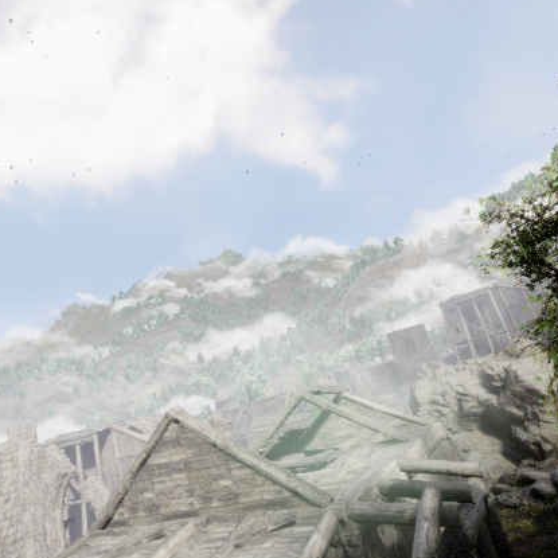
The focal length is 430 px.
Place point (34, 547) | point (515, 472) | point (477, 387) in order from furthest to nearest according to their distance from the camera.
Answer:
point (477, 387) > point (34, 547) > point (515, 472)

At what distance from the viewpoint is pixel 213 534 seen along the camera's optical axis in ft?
35.9

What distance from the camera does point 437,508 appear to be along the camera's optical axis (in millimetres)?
9041

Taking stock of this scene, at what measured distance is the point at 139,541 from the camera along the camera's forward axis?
38.2 ft

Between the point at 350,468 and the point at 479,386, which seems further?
the point at 479,386

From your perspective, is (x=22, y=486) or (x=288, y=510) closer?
(x=288, y=510)

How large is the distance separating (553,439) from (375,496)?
1813cm

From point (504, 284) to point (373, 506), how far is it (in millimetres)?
52335

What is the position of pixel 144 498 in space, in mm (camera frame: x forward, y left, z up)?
(12943, 4244, -6950)

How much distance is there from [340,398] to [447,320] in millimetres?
39036

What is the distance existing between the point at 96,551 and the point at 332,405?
11.5 metres

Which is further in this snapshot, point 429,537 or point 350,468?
point 350,468

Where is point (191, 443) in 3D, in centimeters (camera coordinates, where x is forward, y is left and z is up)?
(1238, 262, -493)

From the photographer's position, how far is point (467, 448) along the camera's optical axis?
28.9 metres

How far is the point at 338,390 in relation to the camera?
24.2 meters

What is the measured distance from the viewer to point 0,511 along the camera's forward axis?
80.4 feet

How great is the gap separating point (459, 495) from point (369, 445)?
23.7ft

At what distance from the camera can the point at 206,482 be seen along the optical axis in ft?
39.3

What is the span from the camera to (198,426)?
12.3 metres

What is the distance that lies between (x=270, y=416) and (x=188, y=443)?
137 ft

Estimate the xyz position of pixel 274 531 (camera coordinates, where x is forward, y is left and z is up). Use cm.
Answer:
(1018, 14, -613)

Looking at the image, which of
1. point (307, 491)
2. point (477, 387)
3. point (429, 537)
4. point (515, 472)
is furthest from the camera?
point (477, 387)

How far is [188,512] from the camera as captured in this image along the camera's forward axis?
1212cm
